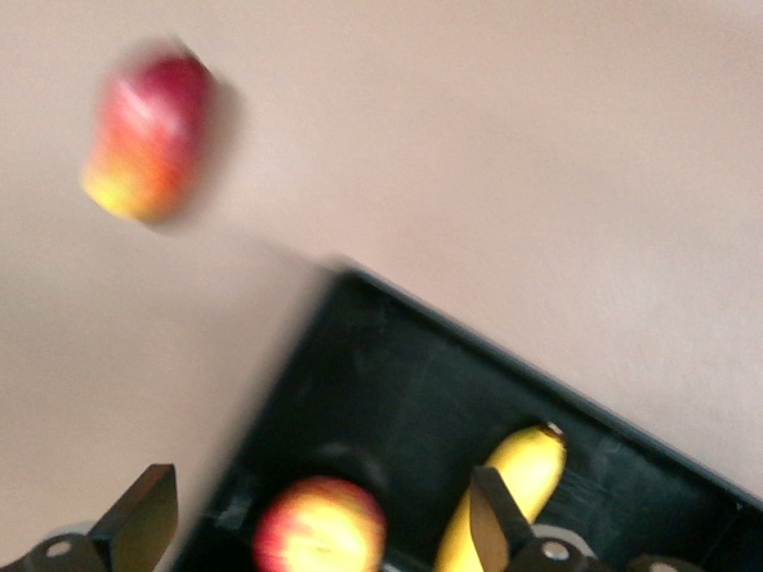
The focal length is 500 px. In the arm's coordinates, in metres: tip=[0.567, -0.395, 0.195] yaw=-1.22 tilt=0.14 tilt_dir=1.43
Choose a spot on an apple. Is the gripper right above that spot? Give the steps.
Apple: pixel (320, 536)
Where the gripper would land: (374, 383)
Error right in the image: about -0.028 m
Error up in the image: about -0.082 m
Image right, in the arm's axes = (cos(yaw), sin(yaw)) = (cos(-1.22), sin(-1.22)) = (0.344, -0.939)
Image up, in the arm's axes = (-sin(yaw), cos(yaw)) = (0.939, 0.344)
Move = error right * image right + error up * image up = -0.028 * (0.344, -0.939) + (-0.082) * (0.939, 0.344) = (-0.087, -0.002) m
New position = tip + move = (0.567, -0.395) + (-0.087, -0.002) = (0.480, -0.397) m
Length of the move = sqrt((-0.087)^2 + (-0.002)^2) = 0.087 m
Lined up (within 0.02 m)? 0.087 >= 0.02, so no
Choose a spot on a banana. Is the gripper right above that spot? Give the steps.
Banana: pixel (529, 460)
Where the gripper would land: (374, 383)
Error right in the image: about 0.101 m
Error up in the image: about -0.042 m
Image right, in the arm's axes = (cos(yaw), sin(yaw)) = (cos(-1.22), sin(-1.22)) = (0.344, -0.939)
Image up, in the arm's axes = (-sin(yaw), cos(yaw)) = (0.939, 0.344)
Move = error right * image right + error up * image up = 0.101 * (0.344, -0.939) + (-0.042) * (0.939, 0.344) = (-0.005, -0.109) m
New position = tip + move = (0.567, -0.395) + (-0.005, -0.109) = (0.562, -0.504) m
Length of the move = sqrt((-0.005)^2 + (-0.109)^2) = 0.109 m
Lined up (within 0.02 m)? 0.109 >= 0.02, so no
